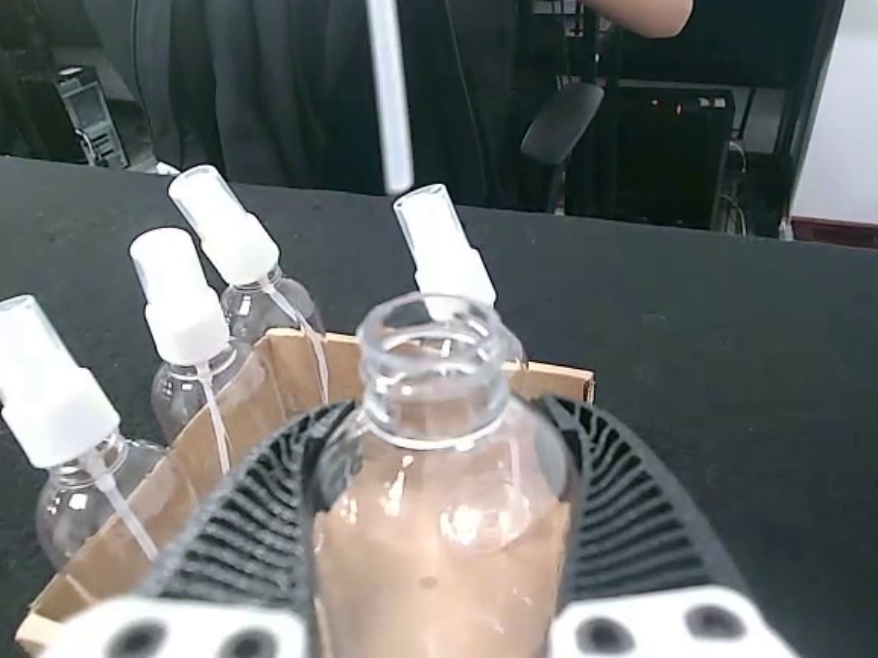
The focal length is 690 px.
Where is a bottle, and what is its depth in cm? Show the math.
Pixel: (444, 484)
Edge pixels: (313, 475), (576, 475)
Apparent size = 576 - 313 = 263 px
Actual size ~ 3.9 cm
Distance from the camera = focal length * actual size / apparent size = 690 * 3.9 / 263 = 10.2 cm
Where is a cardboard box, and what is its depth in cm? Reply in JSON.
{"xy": [119, 566], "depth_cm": 20.1}
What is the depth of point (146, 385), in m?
0.350
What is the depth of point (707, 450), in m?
0.294
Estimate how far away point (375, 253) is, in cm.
42.6
